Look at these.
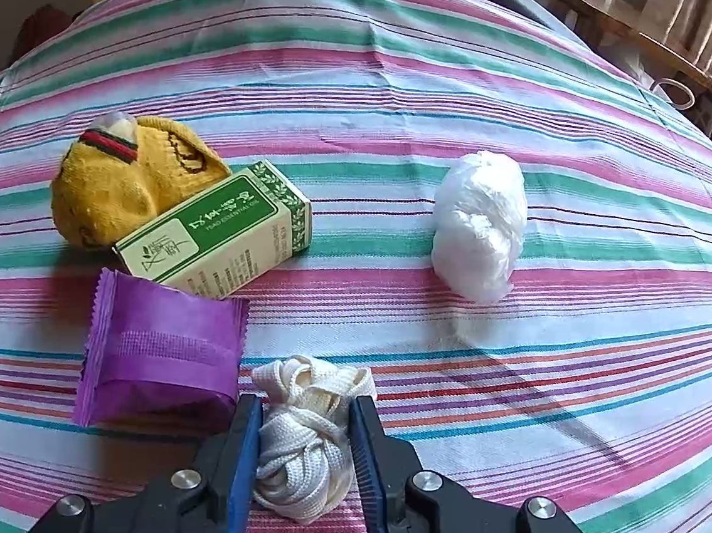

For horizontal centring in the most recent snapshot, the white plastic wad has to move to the left.
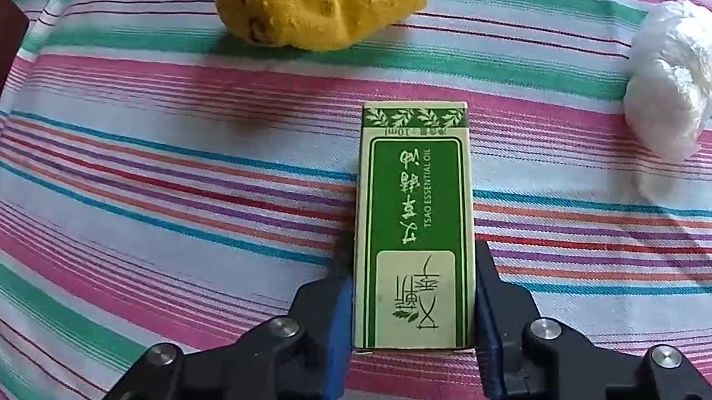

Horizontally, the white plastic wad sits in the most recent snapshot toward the right.
